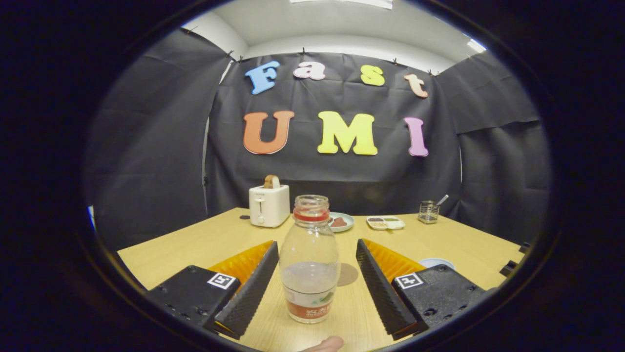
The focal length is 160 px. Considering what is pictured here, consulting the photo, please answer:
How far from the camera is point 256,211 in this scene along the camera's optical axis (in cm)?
54.8

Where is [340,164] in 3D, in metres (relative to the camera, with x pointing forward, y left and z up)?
(0.838, -0.128, 0.110)

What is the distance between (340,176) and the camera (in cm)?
83.3

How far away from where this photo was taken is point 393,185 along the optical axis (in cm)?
83.8

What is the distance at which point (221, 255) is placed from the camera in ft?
1.00

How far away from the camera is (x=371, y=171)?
83.6cm

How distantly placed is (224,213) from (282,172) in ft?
1.27

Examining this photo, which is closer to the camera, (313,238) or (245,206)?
(313,238)

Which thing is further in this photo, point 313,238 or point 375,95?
point 375,95

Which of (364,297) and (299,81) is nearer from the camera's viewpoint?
(364,297)

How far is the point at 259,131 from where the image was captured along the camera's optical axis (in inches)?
33.61

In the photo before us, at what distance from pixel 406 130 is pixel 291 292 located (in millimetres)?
1049

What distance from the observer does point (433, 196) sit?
2.753 feet

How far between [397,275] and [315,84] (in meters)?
1.12

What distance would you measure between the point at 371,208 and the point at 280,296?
0.74m

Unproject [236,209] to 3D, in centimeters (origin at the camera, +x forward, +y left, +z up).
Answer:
(75.2, 41.6, -16.4)

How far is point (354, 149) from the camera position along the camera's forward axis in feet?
2.78
